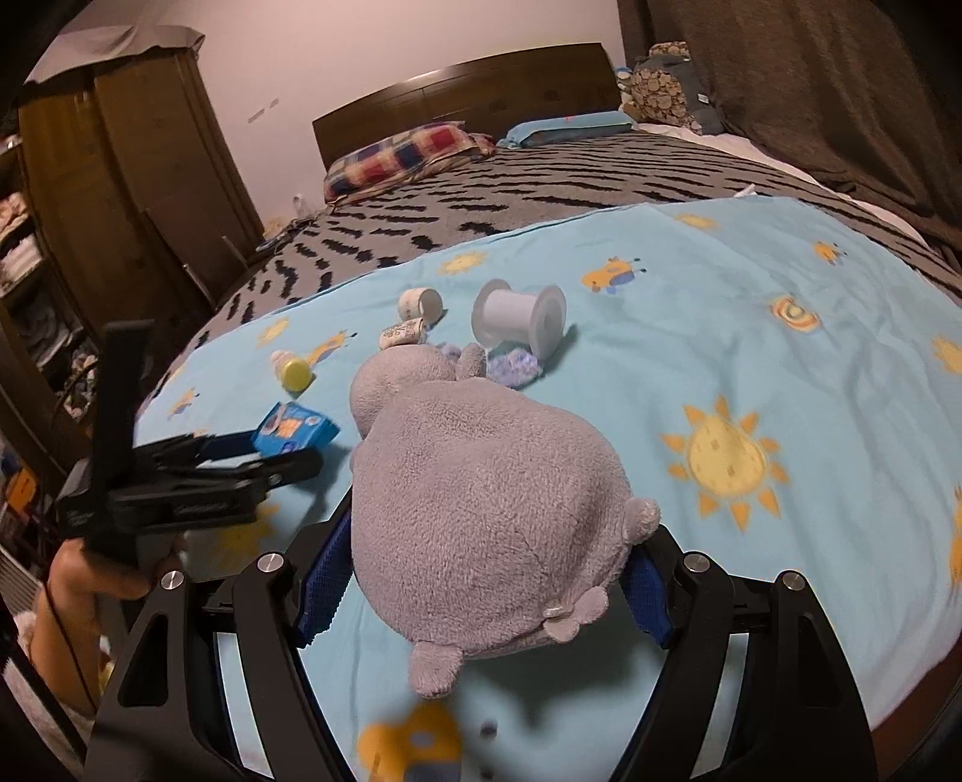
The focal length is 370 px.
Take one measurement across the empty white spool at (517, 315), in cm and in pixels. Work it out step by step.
True size: about 6.2 cm
Edge pixels: (473, 303), (564, 329)
Size in the image = sqrt((564 - 473)^2 + (329 - 303)^2) = 95 px
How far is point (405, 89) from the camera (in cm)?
127.0
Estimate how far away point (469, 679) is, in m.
0.109
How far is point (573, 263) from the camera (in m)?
0.330
